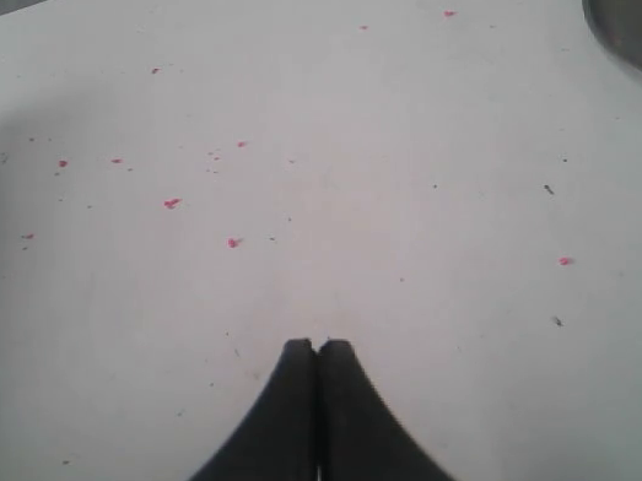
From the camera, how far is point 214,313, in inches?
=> 12.1 in
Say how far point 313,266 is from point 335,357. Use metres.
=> 0.204 m
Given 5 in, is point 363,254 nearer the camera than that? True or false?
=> False
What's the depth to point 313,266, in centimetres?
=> 31.1 cm
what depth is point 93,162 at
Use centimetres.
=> 42.6 cm
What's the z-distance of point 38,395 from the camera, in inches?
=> 12.0 in
